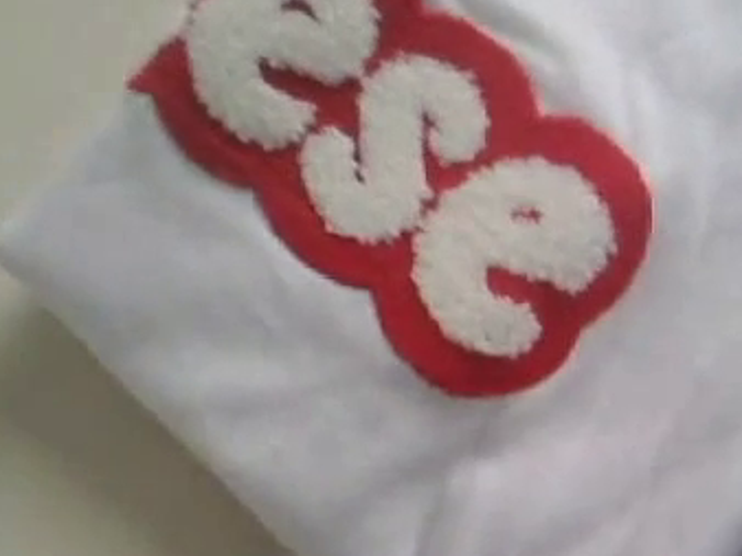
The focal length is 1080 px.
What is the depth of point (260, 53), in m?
0.271
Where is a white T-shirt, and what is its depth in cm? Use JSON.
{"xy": [565, 242], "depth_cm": 26.7}
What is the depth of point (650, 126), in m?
0.275
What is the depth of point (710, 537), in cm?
25.0
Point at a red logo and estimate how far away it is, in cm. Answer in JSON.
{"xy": [389, 135], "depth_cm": 27.3}
